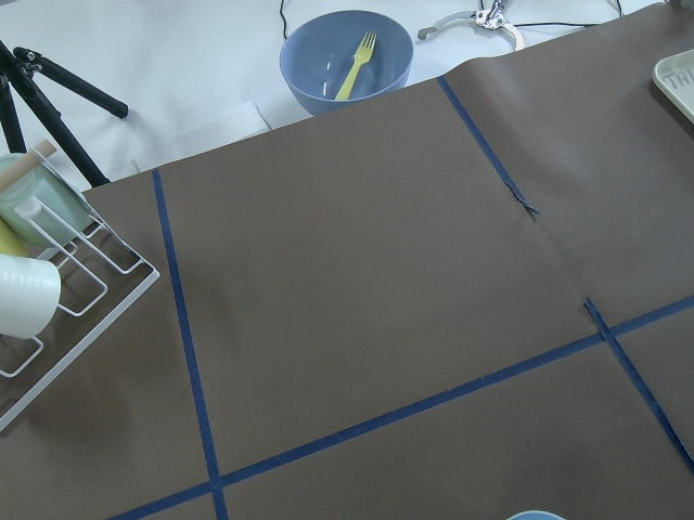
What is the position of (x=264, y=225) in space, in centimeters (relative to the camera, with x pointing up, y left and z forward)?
(4.4, 9.8, 59.4)

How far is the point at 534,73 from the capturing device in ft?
2.204

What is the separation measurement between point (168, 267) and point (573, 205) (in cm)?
46.5

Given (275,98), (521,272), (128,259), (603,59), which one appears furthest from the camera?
(275,98)

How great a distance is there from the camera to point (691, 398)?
46.0 cm

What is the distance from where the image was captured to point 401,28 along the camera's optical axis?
0.749 metres

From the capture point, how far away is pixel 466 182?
598mm

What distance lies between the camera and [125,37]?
3.142ft

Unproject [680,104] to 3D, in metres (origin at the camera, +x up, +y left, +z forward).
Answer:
(0.194, -0.408, 0.614)

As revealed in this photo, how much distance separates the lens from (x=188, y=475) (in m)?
0.468

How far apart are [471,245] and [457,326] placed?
9.8cm

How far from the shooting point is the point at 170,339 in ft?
1.756

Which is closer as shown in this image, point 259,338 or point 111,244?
point 259,338

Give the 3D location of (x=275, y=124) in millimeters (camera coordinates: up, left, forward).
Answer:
(224, 115, 811)

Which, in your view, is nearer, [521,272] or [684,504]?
[684,504]

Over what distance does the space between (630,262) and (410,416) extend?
28.5cm

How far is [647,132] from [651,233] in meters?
0.147

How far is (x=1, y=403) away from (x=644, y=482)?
24.40 inches

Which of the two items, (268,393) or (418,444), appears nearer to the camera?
(418,444)

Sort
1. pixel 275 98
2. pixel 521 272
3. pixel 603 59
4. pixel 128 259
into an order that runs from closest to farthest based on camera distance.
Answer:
pixel 521 272, pixel 128 259, pixel 603 59, pixel 275 98

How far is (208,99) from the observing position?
853mm

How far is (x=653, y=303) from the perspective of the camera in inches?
19.92

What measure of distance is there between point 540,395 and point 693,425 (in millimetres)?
133
